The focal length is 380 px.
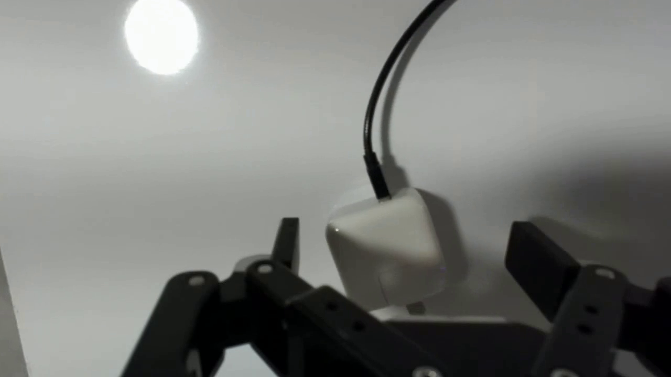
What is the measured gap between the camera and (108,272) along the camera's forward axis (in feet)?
0.697

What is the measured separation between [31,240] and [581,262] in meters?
0.286

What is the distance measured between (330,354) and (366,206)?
0.091 m

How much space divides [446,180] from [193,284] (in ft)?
0.405

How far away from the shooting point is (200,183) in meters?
0.196

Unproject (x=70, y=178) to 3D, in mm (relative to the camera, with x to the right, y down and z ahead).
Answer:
(-140, -7, 203)

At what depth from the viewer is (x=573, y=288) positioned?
0.101 m

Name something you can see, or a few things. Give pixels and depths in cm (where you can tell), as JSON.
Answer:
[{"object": "white adapter", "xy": [385, 251], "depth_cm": 16.6}, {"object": "black cable", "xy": [374, 99]}]

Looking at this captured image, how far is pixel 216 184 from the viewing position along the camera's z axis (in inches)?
7.68

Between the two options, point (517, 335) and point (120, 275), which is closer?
point (517, 335)

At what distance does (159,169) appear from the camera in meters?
0.197

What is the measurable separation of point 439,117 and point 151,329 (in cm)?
14.1

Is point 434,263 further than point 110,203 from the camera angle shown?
No

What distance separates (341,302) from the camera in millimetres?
93

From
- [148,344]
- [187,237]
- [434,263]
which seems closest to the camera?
[148,344]

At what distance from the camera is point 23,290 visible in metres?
0.220

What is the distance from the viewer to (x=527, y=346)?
0.287 feet

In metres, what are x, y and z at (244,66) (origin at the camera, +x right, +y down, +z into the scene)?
(-0.043, -0.059, 0.181)
